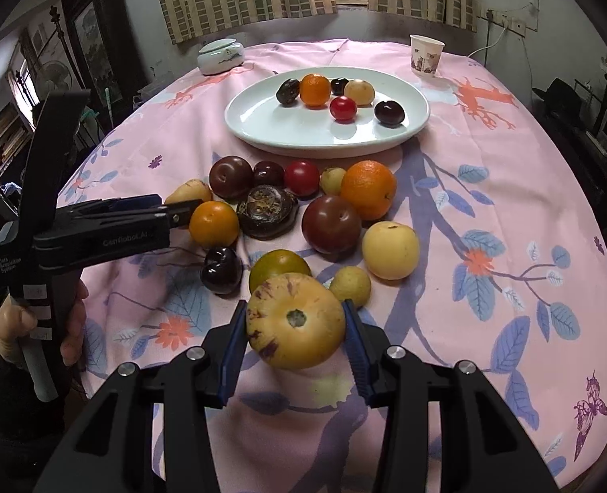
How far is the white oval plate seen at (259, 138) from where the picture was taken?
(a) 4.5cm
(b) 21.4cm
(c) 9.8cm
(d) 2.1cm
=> (b) 21.4cm
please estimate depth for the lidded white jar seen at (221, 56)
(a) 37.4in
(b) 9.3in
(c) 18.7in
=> (c) 18.7in
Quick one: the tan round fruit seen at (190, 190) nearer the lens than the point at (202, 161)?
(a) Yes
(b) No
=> (a) Yes
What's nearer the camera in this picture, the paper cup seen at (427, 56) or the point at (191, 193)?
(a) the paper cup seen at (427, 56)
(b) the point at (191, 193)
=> (b) the point at (191, 193)
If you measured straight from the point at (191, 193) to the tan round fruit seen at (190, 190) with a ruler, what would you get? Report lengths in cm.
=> 0.2cm
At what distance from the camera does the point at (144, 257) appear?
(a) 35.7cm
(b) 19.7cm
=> (b) 19.7cm
